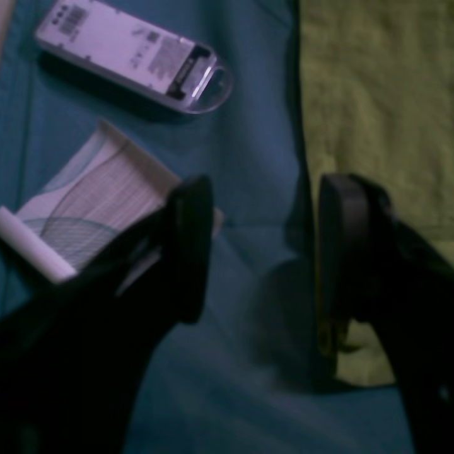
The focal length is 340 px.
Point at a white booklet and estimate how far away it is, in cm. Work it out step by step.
Position in the image: (109, 188)
Edges: (22, 256), (146, 151)
Apparent size = √((146 - 22)² + (256 - 151)²) = 162 px
Real size ≈ 10.1 cm
Depth = focal length × real size / apparent size = 340 × 10.1 / 162 = 21.2 cm
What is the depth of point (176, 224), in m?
0.086
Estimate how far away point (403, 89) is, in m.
0.242
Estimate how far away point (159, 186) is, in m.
0.234
